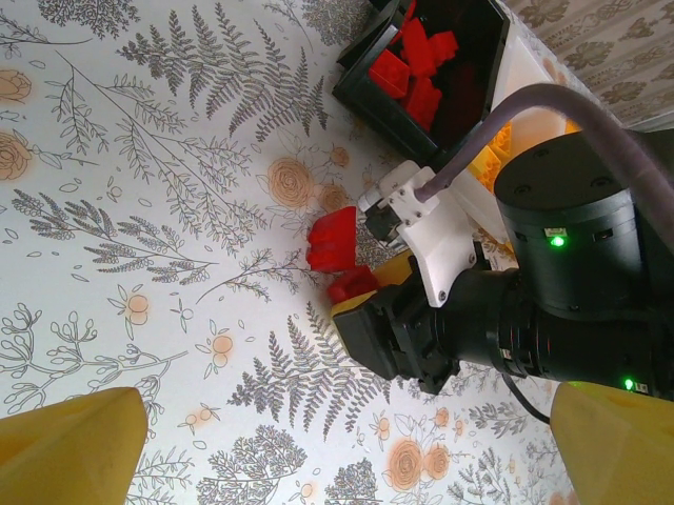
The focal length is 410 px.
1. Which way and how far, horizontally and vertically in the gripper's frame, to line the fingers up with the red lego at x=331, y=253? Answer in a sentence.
To line the gripper up with the red lego at x=331, y=253 in its own frame, it should move 0.009 metres left and 0.056 metres down.
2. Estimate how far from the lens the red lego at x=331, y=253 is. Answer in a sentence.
The distance between the camera and the red lego at x=331, y=253 comes out to 0.293 metres.
